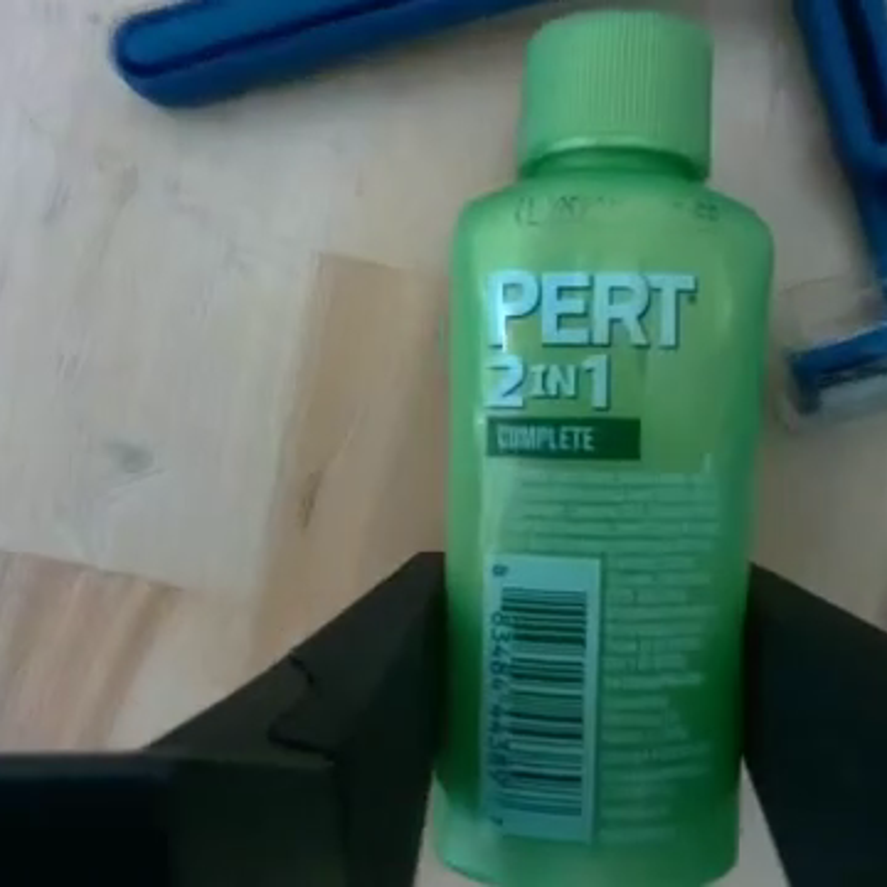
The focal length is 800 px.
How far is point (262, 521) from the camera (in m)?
0.116
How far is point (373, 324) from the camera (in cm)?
11.6
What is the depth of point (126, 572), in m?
0.114
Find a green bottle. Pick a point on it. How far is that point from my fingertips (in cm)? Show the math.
Where the fingertips would meet: at (583, 590), depth ≈ 11.0 cm
Green bottle: at (609, 257), depth ≈ 7.9 cm
Forward = object depth - fingertip depth = 7.9 - 11.0 = -3.1 cm
Right of the fingertips ≈ 0.0 cm
Down from the fingertips ≈ -3.8 cm
Straight-line distance = √(forward² + right² + down²) = √((-3.1)² + 0.0² + (-3.8)²) = 4.9 cm
